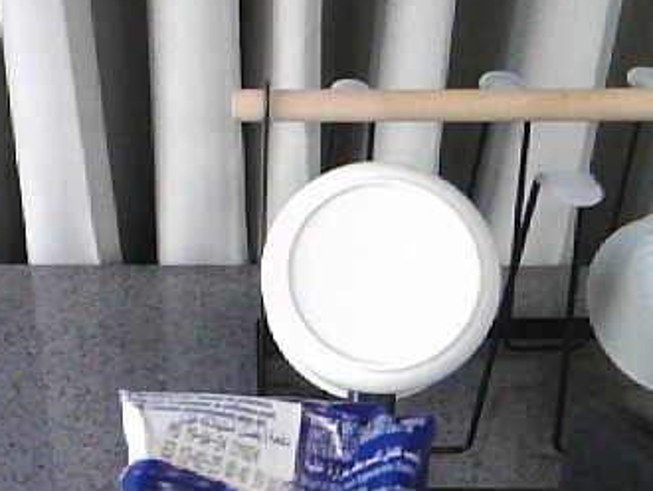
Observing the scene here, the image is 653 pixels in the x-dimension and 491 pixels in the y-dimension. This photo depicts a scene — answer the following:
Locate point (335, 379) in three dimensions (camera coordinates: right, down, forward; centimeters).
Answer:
(0.3, 4.8, 35.0)

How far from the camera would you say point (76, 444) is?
1.525 ft

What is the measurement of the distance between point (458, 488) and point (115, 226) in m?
0.268

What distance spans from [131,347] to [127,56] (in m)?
0.167

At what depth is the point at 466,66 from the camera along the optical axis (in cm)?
58.2

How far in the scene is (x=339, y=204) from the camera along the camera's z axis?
1.173ft

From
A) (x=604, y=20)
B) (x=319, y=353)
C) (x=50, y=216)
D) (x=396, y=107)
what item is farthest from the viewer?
(x=50, y=216)

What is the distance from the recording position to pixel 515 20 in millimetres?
546

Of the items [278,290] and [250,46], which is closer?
[278,290]

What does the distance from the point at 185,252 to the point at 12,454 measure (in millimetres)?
184

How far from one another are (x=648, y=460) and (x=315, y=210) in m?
0.273

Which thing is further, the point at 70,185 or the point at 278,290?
the point at 70,185

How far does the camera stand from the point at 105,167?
563 millimetres

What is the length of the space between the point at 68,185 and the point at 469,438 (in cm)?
27.2

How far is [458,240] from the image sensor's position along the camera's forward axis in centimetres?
35.3

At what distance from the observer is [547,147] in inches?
21.78

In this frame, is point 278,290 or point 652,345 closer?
point 278,290

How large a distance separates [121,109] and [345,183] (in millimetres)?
246

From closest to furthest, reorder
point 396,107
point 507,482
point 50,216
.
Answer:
point 396,107 < point 507,482 < point 50,216

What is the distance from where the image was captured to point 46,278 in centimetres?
58.5

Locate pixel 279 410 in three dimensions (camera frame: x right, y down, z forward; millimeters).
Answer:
(-10, 34, 201)

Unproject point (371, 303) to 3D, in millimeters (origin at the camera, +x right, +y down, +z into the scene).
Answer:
(16, 21, 351)

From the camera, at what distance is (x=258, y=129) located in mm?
550
